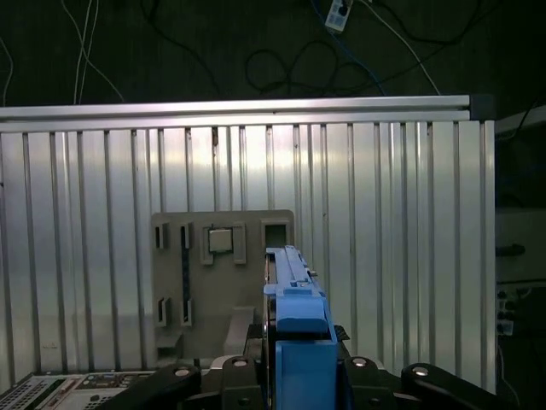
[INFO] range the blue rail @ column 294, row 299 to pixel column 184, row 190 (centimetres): 40.0
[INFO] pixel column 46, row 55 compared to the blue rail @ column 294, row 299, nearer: blue rail @ column 294, row 299
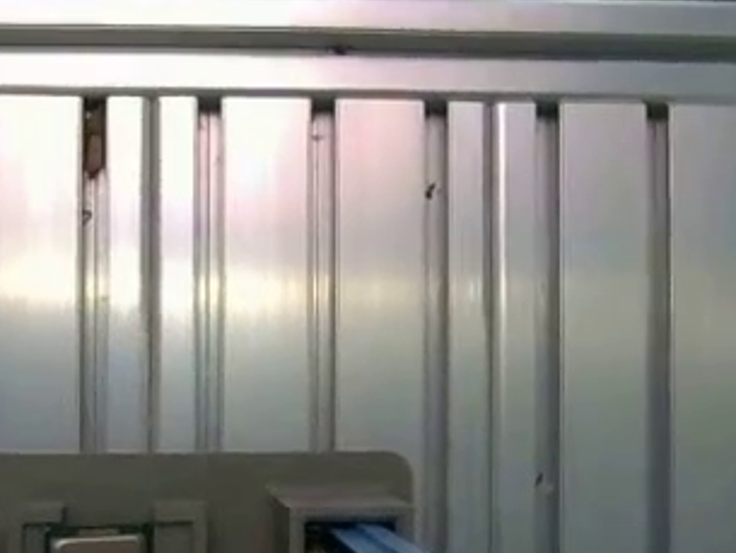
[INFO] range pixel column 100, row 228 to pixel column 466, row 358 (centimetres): 13.6
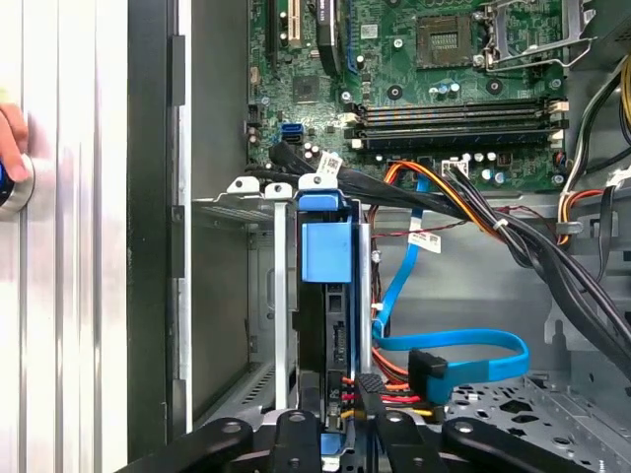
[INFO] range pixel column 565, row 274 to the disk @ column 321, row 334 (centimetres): 13.7
